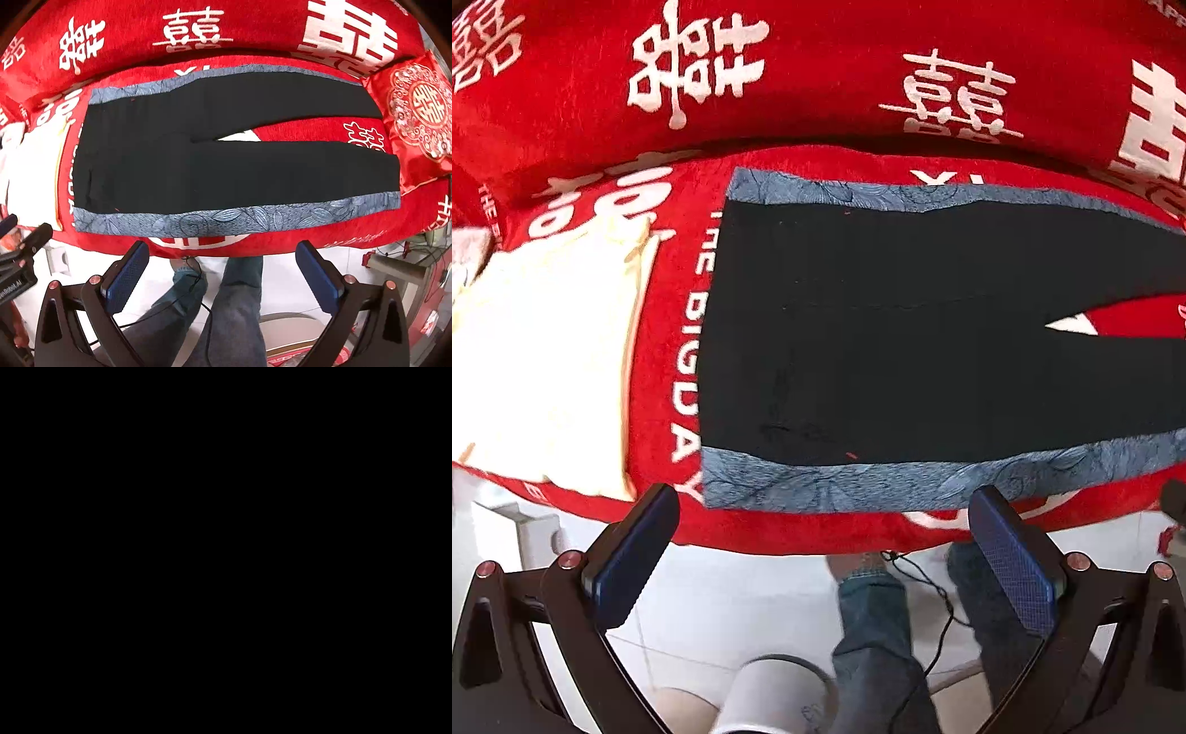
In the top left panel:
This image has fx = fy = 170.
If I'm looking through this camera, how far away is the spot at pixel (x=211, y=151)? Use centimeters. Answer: 30.1 centimeters
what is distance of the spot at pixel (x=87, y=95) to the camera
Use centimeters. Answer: 36.1 centimeters
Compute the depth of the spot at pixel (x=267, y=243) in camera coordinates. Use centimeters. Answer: 32.1 centimeters
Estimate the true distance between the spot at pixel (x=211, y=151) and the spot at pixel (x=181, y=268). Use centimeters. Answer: 57.2 centimeters
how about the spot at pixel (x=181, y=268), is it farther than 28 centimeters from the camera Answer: Yes
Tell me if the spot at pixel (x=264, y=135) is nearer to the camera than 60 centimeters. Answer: Yes
